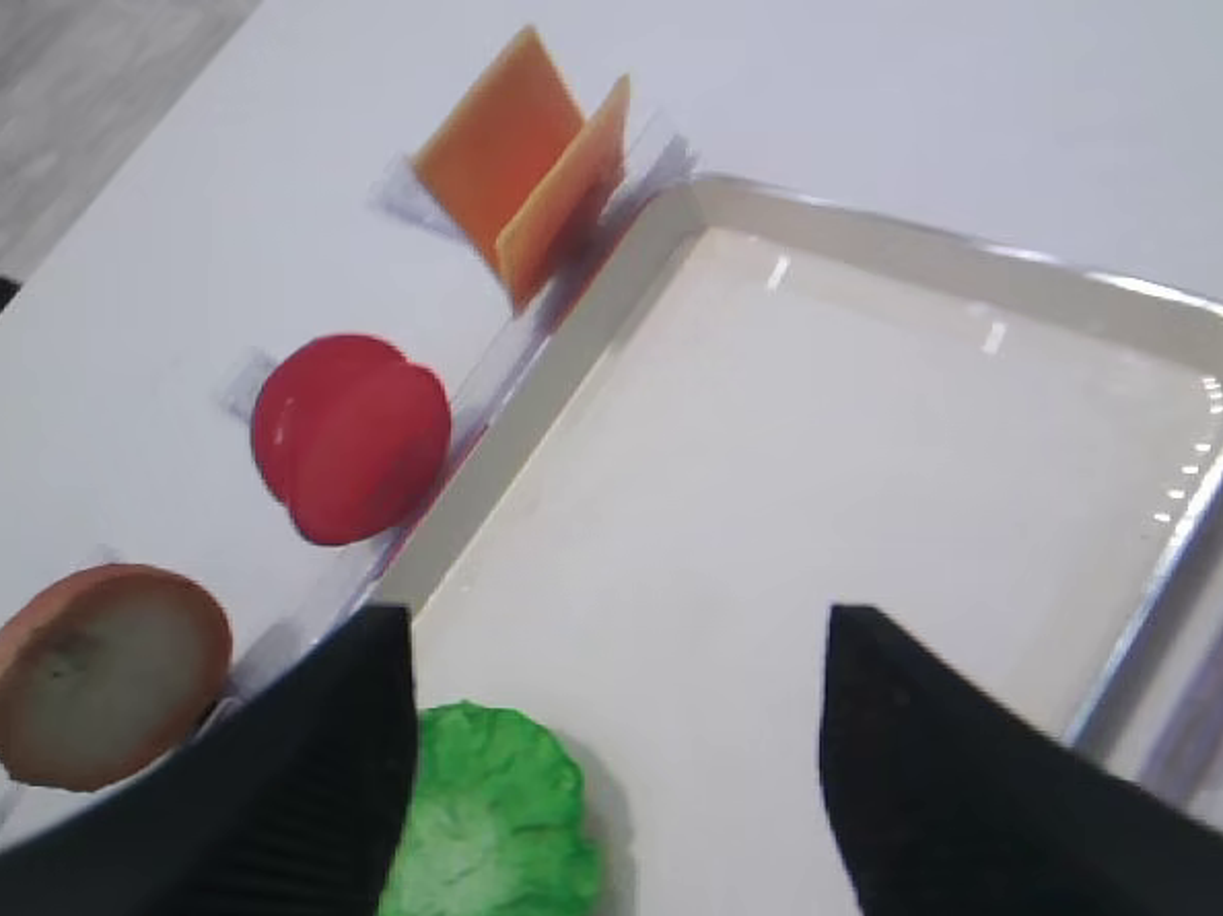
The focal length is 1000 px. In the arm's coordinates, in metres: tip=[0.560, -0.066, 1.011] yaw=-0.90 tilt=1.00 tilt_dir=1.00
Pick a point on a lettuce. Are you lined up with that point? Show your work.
Lettuce: pixel (482, 865)
Spot straight below the gripper: (947, 904)
Gap right in the picture ≈ -0.149 m
Gap up in the picture ≈ 0.017 m
Picture right, in the arm's axes = (cos(yaw), sin(yaw)) = (cos(-0.90), sin(-0.90)) = (0.622, -0.783)
Picture up, in the arm's axes = (-sin(yaw), cos(yaw)) = (0.783, 0.622)
Move = gap right × picture right + gap up × picture up = -0.149 × (0.622, -0.783) + 0.017 × (0.783, 0.622) = (-0.079, 0.127) m
Target = tip + move = (0.560, -0.066) + (-0.079, 0.127) = (0.481, 0.061) m
Distance to move = √((-0.079)² + 0.127²) = 0.150 m
Lined up (within 0.02 m)? 0.150 ≥ 0.02, so no
